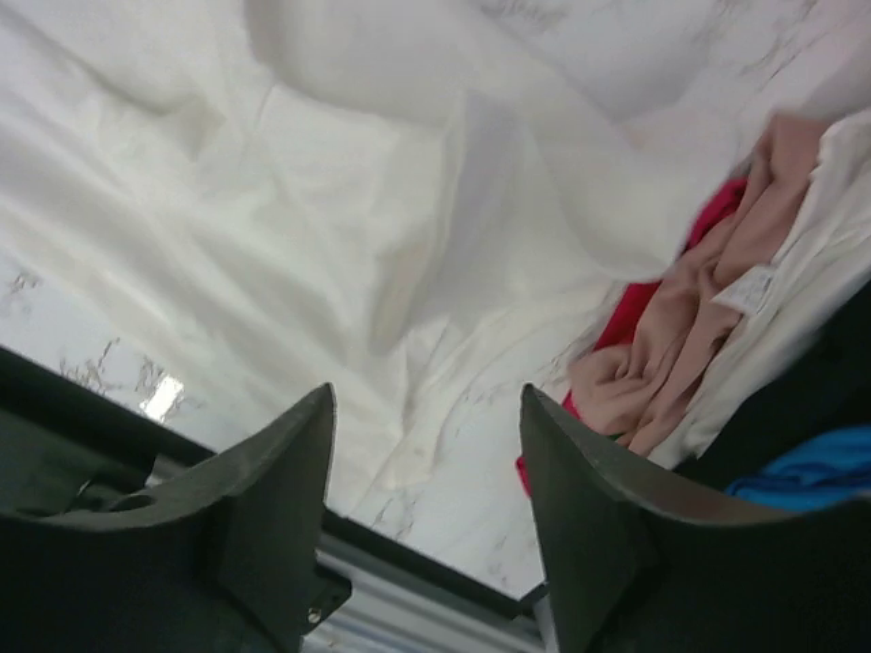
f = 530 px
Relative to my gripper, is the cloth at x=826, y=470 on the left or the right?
Right
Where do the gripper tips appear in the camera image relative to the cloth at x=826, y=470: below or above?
Above
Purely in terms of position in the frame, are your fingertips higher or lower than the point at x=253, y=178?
Lower
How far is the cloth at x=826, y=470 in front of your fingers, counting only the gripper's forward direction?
~20 mm
